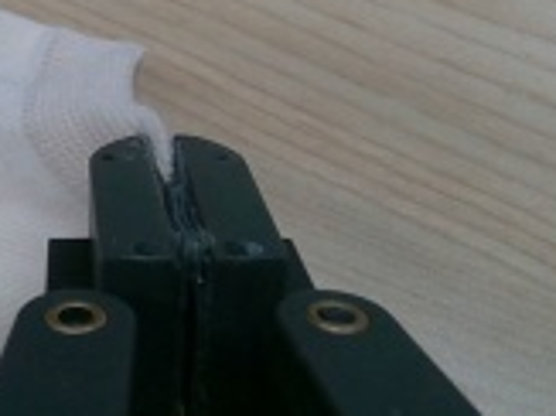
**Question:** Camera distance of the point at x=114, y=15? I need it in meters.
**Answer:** 0.173

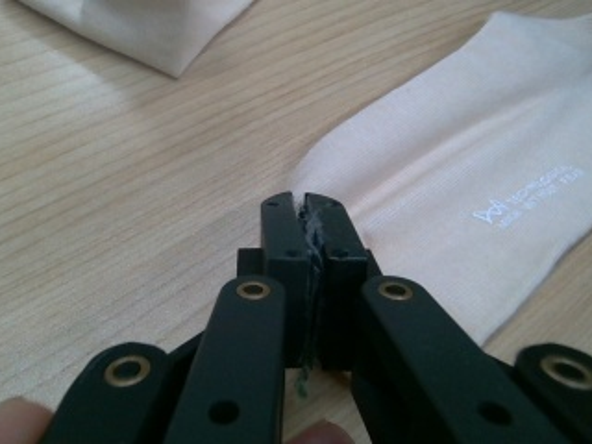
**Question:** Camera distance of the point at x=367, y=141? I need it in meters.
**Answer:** 0.133

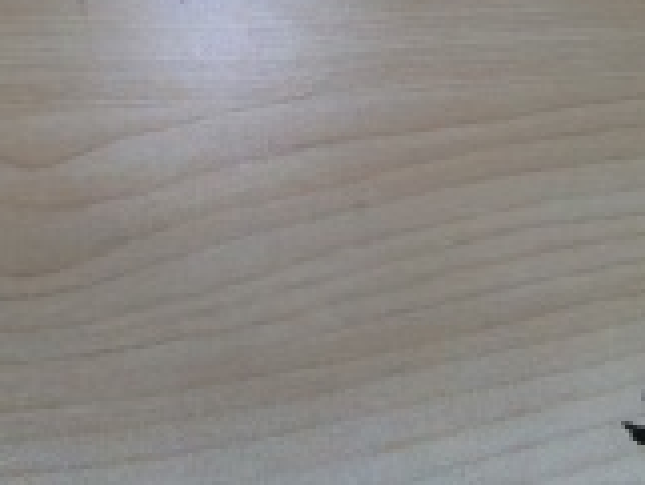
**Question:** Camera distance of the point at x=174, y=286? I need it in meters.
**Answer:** 0.140

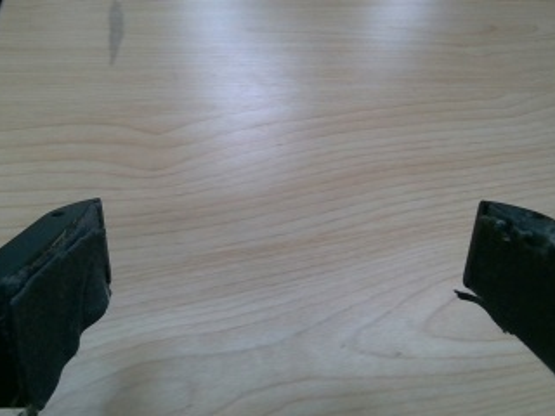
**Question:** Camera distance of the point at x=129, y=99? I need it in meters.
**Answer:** 0.189

